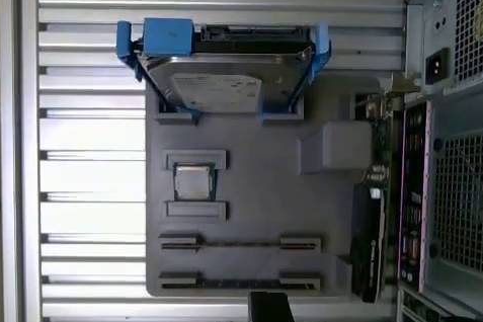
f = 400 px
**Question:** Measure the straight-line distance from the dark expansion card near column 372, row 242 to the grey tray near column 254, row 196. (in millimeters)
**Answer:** roughly 115 millimeters

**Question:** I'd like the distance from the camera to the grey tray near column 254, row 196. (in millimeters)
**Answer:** roughly 370 millimeters

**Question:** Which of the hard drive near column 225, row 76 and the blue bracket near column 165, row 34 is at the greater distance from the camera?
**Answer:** the hard drive

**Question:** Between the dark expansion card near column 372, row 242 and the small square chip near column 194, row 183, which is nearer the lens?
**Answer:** the dark expansion card

